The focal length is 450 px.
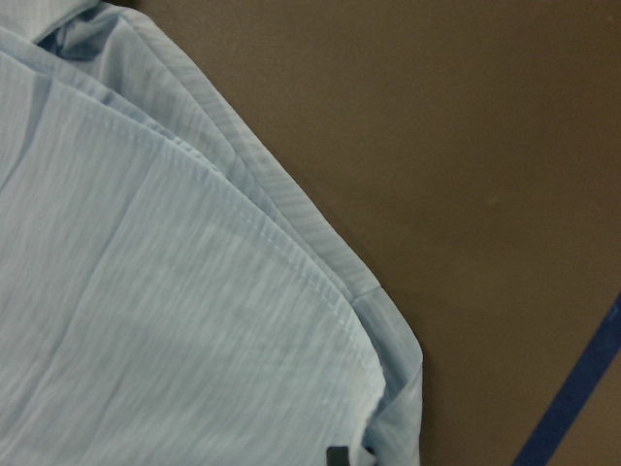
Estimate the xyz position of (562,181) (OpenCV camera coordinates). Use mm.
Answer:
(90, -18, 162)

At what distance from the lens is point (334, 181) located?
17.5 cm

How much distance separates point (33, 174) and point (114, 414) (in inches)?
4.23

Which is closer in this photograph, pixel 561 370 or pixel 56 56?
pixel 561 370

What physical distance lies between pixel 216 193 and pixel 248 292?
0.04 m

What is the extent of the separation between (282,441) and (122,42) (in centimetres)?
17.1

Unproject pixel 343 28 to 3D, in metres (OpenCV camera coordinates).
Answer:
(0.013, -0.079, 0.174)

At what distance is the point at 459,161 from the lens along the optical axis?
16.8cm

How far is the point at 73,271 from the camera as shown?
190mm

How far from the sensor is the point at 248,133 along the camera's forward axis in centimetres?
18.0

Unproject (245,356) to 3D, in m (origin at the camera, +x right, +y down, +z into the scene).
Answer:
(-0.026, 0.049, 0.177)

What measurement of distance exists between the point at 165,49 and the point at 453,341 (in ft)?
0.53

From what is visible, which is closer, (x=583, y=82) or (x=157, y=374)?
(x=583, y=82)

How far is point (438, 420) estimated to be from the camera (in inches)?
6.67

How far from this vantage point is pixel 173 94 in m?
0.18

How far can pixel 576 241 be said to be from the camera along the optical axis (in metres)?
0.16

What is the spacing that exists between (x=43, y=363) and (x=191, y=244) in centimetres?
8.6

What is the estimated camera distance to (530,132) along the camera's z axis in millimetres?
163

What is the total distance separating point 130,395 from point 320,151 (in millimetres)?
127

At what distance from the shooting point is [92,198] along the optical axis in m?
0.19
